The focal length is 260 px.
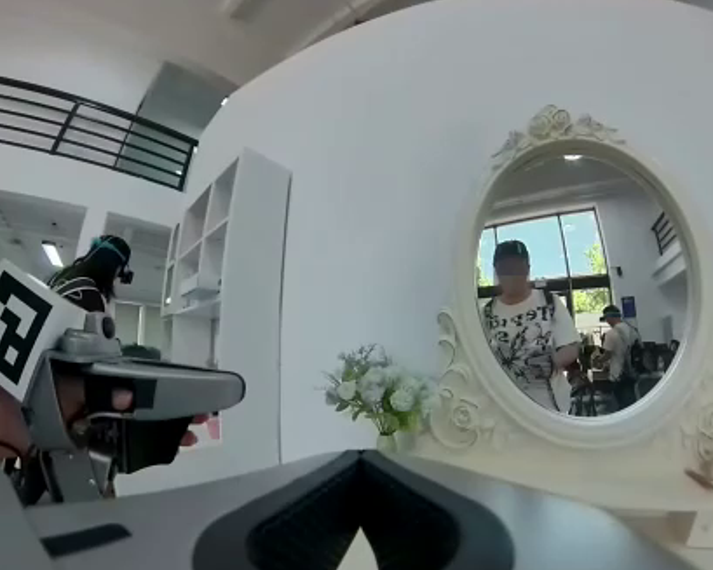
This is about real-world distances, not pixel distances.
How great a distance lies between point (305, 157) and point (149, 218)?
2.547 meters

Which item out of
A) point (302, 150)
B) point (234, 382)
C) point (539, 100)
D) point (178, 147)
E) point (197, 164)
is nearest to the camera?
point (234, 382)

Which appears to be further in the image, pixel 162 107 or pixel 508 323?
pixel 162 107

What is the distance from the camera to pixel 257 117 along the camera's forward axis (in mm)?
1675

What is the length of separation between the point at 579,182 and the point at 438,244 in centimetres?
35.2

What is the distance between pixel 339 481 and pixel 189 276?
159.5 cm

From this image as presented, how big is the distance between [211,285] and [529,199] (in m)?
0.991

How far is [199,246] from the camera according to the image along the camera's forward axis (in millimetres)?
1178

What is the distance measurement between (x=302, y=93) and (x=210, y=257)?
3.344 feet

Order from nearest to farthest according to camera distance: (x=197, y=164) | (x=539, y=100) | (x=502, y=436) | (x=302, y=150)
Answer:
(x=502, y=436), (x=539, y=100), (x=302, y=150), (x=197, y=164)

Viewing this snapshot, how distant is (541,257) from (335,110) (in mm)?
1008

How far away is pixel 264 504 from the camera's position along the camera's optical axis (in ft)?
0.190

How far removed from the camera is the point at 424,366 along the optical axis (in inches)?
23.32

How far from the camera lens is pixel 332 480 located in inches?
3.04

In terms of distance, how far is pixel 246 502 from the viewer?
5.8 cm

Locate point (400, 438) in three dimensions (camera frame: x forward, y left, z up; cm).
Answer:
(54.2, -10.2, -35.3)

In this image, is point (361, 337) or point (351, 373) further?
point (361, 337)

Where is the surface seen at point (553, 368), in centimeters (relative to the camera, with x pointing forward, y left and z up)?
(43.2, -39.2, -15.6)

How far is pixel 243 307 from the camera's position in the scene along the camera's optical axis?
90.5cm

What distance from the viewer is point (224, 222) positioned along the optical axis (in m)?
0.974

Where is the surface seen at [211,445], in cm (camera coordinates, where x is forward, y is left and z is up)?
(73.2, 50.0, -53.5)

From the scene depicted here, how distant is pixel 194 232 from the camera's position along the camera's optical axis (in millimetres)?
1405

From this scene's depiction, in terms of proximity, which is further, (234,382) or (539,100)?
(539,100)
